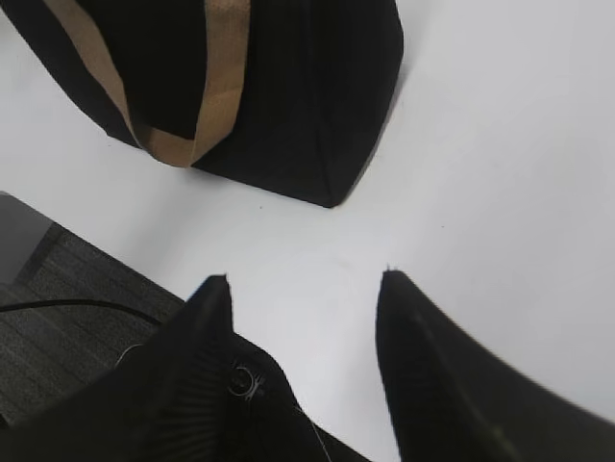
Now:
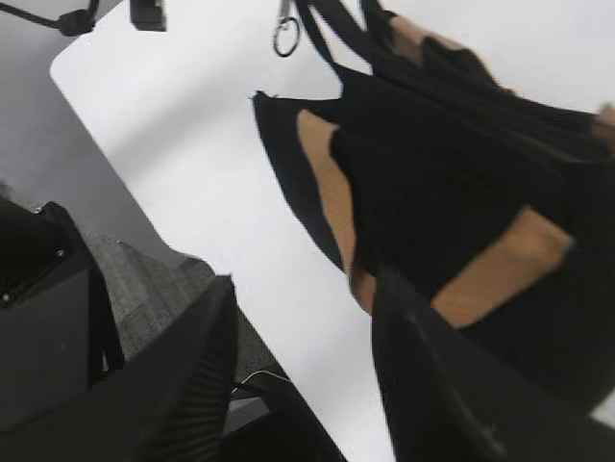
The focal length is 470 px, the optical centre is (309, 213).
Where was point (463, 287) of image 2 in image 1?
[217, 79]
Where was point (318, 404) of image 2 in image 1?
[153, 273]
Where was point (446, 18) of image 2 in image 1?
out of view
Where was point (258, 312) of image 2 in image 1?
[75, 219]
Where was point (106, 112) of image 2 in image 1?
out of view
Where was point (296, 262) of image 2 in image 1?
[102, 164]
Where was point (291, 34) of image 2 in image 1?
out of view
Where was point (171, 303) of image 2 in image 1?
[21, 332]
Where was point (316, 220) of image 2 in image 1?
[95, 92]
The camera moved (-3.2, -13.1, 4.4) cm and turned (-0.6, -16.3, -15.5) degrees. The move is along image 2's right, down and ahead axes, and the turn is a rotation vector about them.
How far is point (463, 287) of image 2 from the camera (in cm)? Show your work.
Same point in image 1: (217, 79)
Lens distortion: small
With the camera's turn undone = (217, 79) rotated by (0.6, 16.3, 15.5) degrees = (390, 73)
Shift in y = 73 - 287 = -214 px
Pixels from centre = 73 - 213 = -140 px
Depth = (focal length · move down - pixels from centre · move ahead) / shift = (470 · (-13.1) - (-140) · 4.4) / (-214) = (-6157 - (-616)) / (-214) = -5541 / (-214) = 25.9 cm
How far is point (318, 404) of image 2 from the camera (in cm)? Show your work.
Same point in image 1: (153, 273)
Lens distortion: small
With the camera's turn undone = (153, 273) rotated by (0.6, 16.3, 15.5) degrees = (282, 241)
Shift in y = 241 - 404 = -163 px
Pixels from centre = 241 - 213 = 28 px
Depth = (focal length · move down - pixels from centre · move ahead) / shift = (470 · (-13.1) - 28 · 4.4) / (-163) = (-6157 - 123.2) / (-163) = -6280.2 / (-163) = 38.5 cm
